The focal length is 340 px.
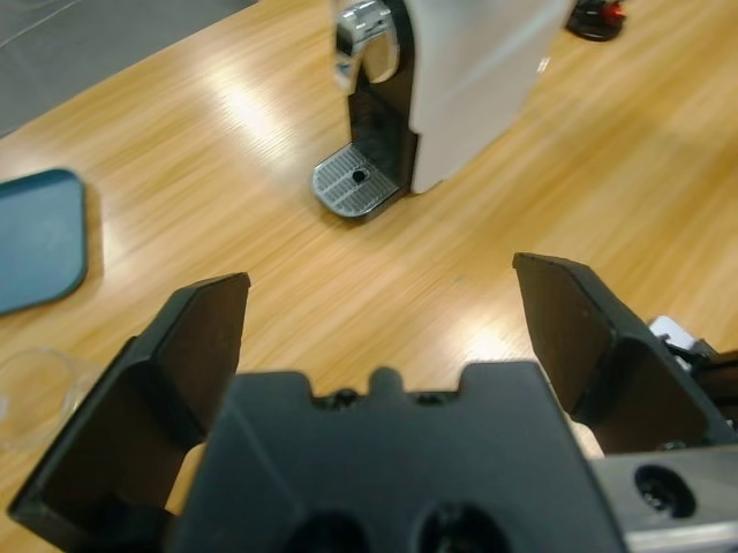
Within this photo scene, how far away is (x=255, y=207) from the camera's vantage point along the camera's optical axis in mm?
394

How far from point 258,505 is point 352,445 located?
0.014 m

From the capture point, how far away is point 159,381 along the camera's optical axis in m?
0.076

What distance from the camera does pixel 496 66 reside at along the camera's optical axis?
30.6 cm

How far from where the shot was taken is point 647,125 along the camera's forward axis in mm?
455

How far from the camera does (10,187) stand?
0.386m

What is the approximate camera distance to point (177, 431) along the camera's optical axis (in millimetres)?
85

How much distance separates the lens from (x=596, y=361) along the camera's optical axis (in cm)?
7.9

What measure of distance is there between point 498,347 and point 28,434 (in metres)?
0.450

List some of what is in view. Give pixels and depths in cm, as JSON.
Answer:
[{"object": "machine", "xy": [461, 81], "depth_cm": 28.8}, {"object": "cup", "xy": [29, 393], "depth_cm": 31.7}]

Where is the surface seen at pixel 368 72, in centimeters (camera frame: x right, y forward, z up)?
(-0.7, 27.1, 18.0)

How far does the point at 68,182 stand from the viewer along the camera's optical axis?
1.290ft

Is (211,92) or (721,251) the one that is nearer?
(721,251)

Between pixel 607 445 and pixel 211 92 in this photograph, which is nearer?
pixel 607 445

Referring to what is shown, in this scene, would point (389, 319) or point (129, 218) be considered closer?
point (389, 319)

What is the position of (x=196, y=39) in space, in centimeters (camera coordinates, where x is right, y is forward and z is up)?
(-26.0, 48.8, 37.4)

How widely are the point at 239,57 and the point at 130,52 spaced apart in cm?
161.8

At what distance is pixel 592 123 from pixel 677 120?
0.423 ft
